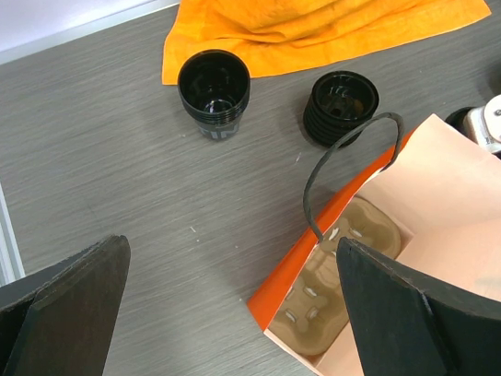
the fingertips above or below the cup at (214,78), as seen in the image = Below
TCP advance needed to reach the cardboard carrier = 13.4 centimetres
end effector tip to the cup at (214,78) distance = 38.2 centimetres
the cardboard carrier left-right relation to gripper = Right
